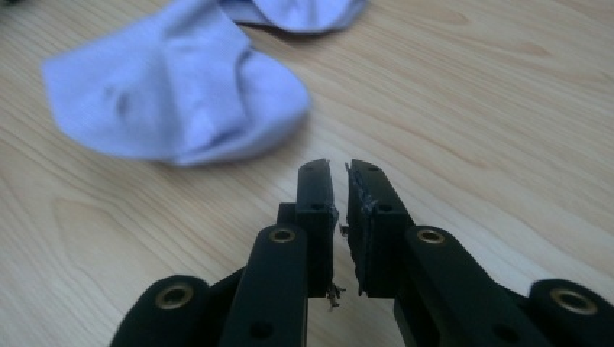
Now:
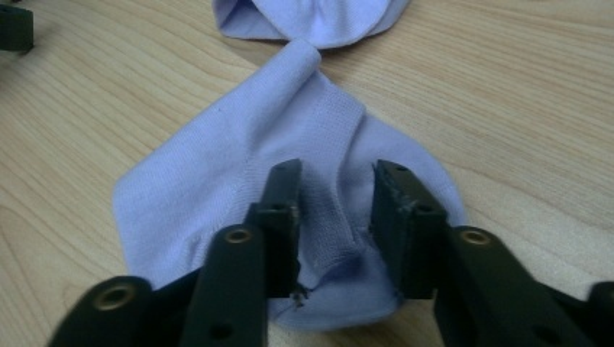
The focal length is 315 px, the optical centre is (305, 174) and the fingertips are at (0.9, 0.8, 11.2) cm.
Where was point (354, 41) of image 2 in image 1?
[320, 30]
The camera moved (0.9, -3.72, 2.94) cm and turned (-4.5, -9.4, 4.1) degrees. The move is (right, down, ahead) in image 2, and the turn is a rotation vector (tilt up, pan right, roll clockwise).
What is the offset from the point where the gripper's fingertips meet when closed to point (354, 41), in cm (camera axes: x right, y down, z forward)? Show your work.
In image 1: (320, 30)
Lens distortion: small
With the camera's turn undone = (320, 30) rotated by (4.5, 9.4, -4.1) degrees = (362, -7)
Disparity in y = -7 - 41 = -48 px
Pixels from centre = -7 - 174 = -181 px
Depth = (focal length * move down - pixels from centre * move ahead) / disparity = (315 * (-3.72) - (-181) * 2.94) / (-48) = (-1171.8 - (-532.14)) / (-48) = -639.66 / (-48) = 13.3 cm
Right of the camera = (x - centre x) * depth / focal length = (354 - 305) * 13.3 / 315 = 2.1 cm
Down from the camera = (y - centre y) * depth / focal length = (41 - 174) * 13.3 / 315 = -5.6 cm
Offset = (right, down, depth) - fingertips = (2.1, -5.6, 13.3) - (0.9, 0.8, 11.2) = (1.2, -6.4, 2.1) cm
Between the fingers? no
